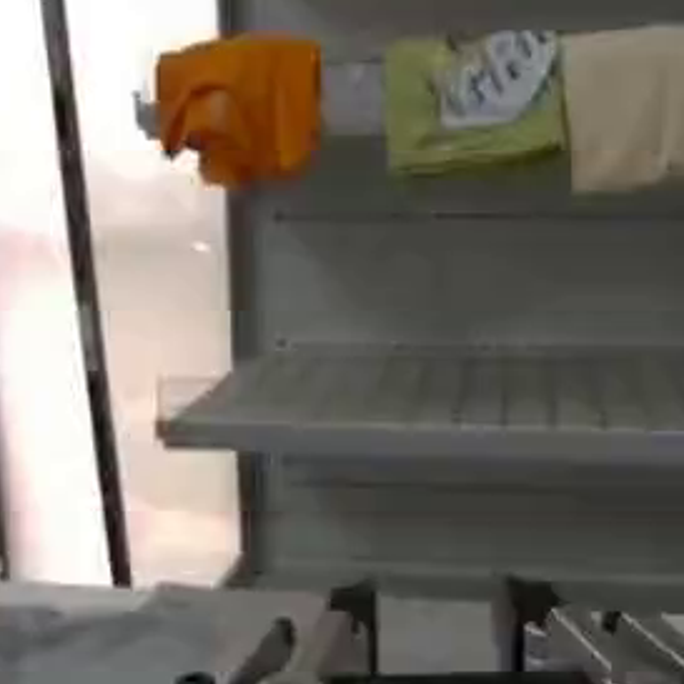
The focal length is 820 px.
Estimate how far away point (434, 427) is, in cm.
94.0
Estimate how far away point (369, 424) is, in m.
0.95
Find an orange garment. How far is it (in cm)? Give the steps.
Pixel: (236, 86)
Opposite edges: (159, 111), (319, 111)
Span in the image = 319 - 159 = 160 px
Actual span ≈ 17.9 cm
Depth = focal length * actual span / span in the image = 820 * 17.9 / 160 = 91.7 cm
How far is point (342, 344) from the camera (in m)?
1.32
